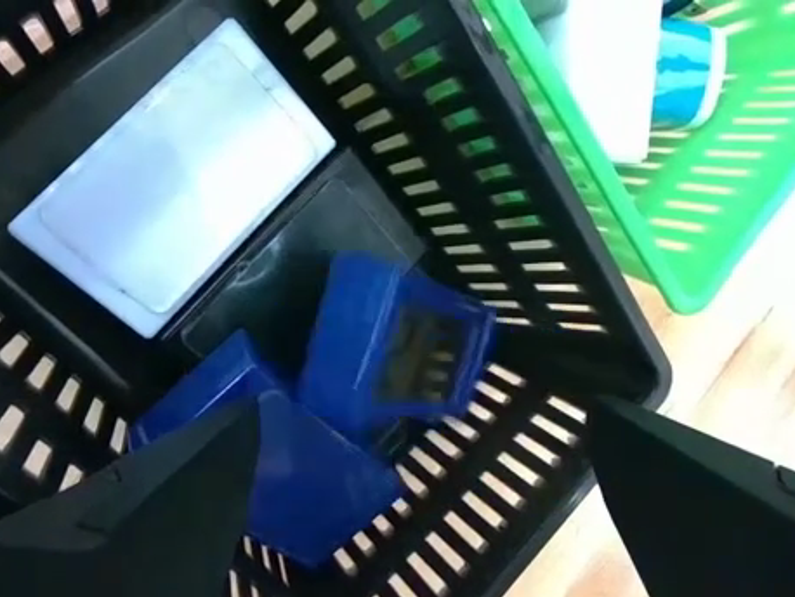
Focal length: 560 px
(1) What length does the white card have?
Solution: 6.1 cm
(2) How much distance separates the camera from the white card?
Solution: 11.6 cm
